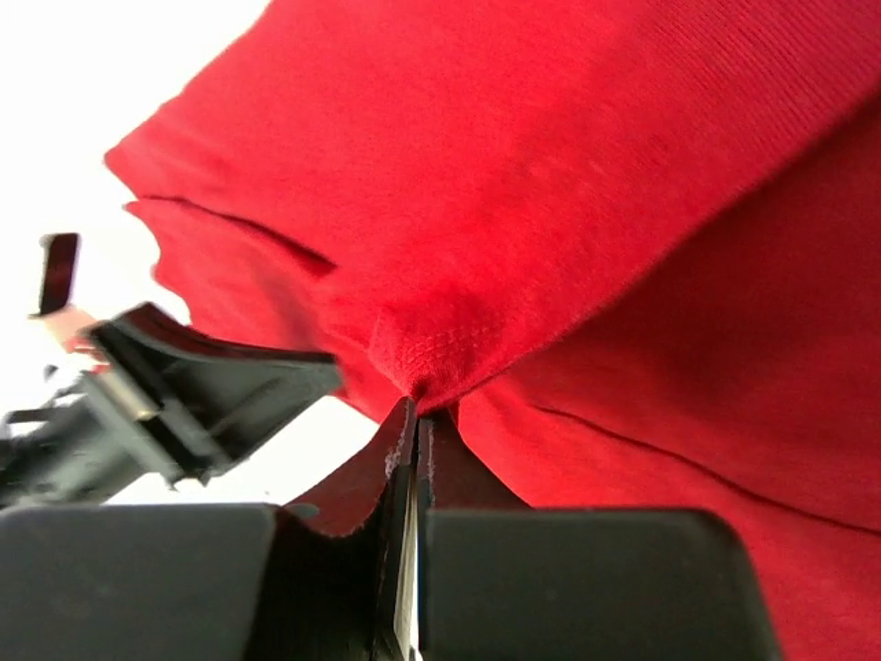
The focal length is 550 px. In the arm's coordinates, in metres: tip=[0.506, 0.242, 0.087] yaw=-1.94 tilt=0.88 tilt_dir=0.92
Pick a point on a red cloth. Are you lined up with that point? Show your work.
Red cloth: at (607, 205)
Going straight down, the gripper lands at: (459, 383)
Gap right in the image: about 0.019 m
Gap up in the image: about 0.051 m
Image right, in the arm's axes = (cos(yaw), sin(yaw)) = (cos(-1.94), sin(-1.94)) = (-0.361, -0.933)
Image up, in the arm's axes = (-sin(yaw), cos(yaw)) = (0.933, -0.361)
Move = gap right * image right + gap up * image up = 0.019 * (-0.361, -0.933) + 0.051 * (0.933, -0.361) = (0.041, -0.036) m
Target = tip + move = (0.506, 0.242) + (0.041, -0.036) = (0.547, 0.206) m
Distance to move = sqrt(0.041^2 + (-0.036)^2) = 0.055 m
Lined up (within 0.02 m)? 0.055 >= 0.02, so no
